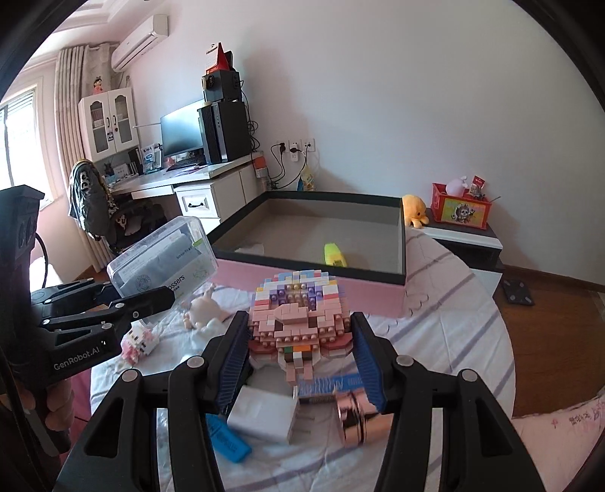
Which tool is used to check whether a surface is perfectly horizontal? A spirit level
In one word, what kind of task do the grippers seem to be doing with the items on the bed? Sorting
From the camera, how far is the white desk at 197,189, in feet? Format: JSON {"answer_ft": 3.7}
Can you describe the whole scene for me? Black grippers are working over a bed with a striped white cover, where several small items are scattered around a large open box. Behind it is a bedroom with a desk and computer, a wall cabinet, an air conditioner and a window with curtains. A bedside table with toys stands on the right, above a wooden floor.
Could you estimate how far the monitor at 182,131 is from the camera, in feet? Format: JSON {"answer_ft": 4.5}
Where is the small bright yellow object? Inside the large open box
Estimate the camera's range to pixel 314,187. [feet] Format: JSON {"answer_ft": 4.8}
